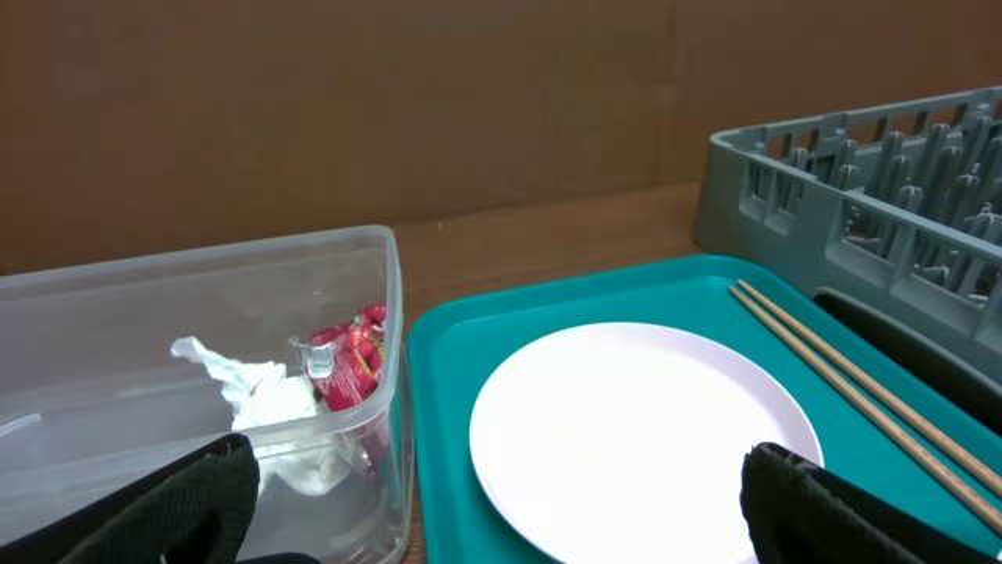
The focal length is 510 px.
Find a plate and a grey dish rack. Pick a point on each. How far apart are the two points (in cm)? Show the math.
Plate: at (623, 408), depth: about 31.3 cm
Grey dish rack: at (850, 198), depth: about 33.9 cm
Gap in the image plane: about 20.9 cm
Depth gap = 33.9 - 31.3 = 2.6 cm
Straight-line distance = sqrt(gap in the image plane^2 + depth gap^2) = sqrt(20.9^2 + 2.6^2) = 21.1 cm
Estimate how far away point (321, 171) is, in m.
0.569
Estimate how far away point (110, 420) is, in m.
0.345
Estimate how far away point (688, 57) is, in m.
0.576
